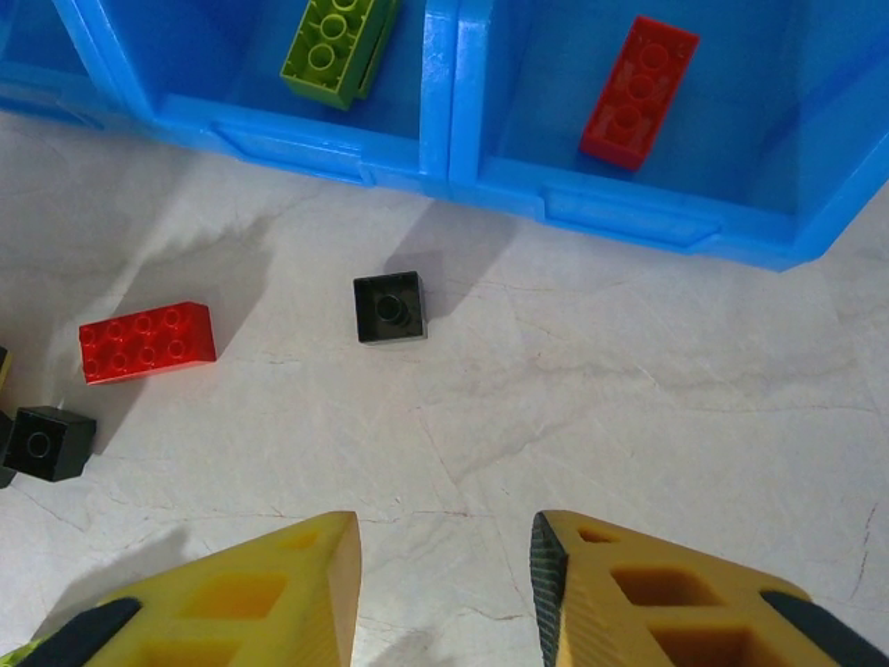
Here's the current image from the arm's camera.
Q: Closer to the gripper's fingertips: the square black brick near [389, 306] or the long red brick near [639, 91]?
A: the square black brick
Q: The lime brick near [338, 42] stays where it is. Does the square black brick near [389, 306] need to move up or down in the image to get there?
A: up
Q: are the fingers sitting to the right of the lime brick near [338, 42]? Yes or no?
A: yes
